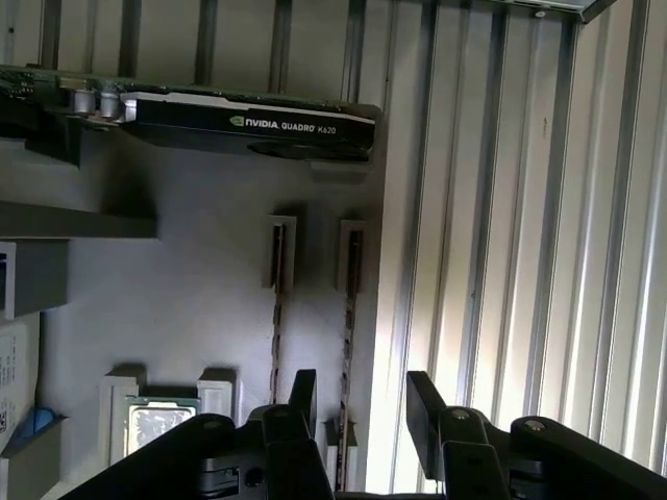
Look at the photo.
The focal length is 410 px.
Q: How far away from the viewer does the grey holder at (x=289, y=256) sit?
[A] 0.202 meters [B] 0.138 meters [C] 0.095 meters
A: A
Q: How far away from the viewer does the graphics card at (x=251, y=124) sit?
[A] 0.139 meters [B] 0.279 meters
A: A
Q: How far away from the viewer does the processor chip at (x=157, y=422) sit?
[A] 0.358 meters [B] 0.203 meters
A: B
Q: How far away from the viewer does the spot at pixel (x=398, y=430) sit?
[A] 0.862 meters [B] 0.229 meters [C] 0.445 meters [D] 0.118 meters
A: B
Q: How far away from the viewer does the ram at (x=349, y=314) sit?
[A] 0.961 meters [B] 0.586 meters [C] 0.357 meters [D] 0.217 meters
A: D
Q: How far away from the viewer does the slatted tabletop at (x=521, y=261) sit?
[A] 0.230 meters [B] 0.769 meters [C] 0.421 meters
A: A
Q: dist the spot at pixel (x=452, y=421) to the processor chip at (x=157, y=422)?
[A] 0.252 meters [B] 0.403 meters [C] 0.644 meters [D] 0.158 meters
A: D
